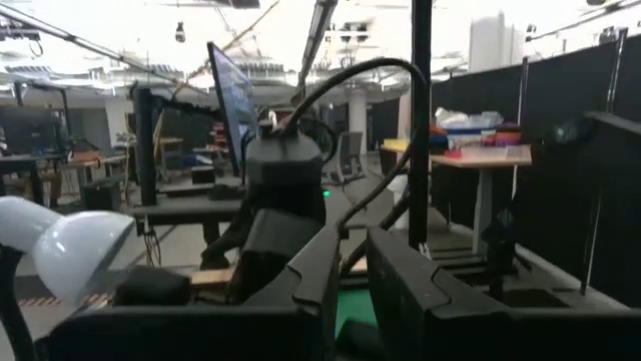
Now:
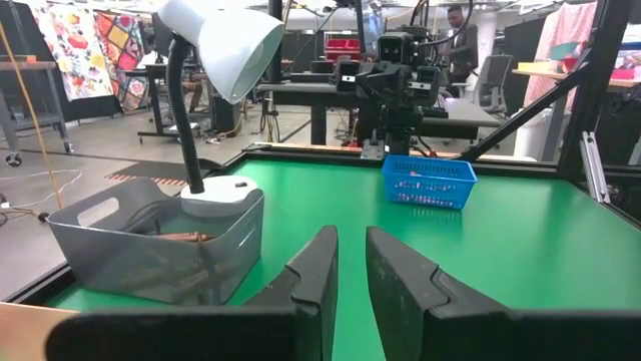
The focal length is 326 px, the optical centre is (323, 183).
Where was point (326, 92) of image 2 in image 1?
[208, 212]
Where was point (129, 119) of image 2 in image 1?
out of view
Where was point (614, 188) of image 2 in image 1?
hidden
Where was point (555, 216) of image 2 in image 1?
hidden
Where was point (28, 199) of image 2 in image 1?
out of view
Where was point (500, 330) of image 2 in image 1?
on the gripper
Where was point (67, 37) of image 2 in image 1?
out of view
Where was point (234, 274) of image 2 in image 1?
out of view
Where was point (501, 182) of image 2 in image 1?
[365, 297]
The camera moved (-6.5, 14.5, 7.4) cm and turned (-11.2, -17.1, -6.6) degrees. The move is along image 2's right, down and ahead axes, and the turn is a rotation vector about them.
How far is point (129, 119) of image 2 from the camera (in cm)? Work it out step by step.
In image 1: out of view, so can't triangulate
Estimated depth: about 543.4 cm
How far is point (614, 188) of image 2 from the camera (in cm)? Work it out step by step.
In image 1: hidden, so can't triangulate
Estimated depth: about 67.7 cm
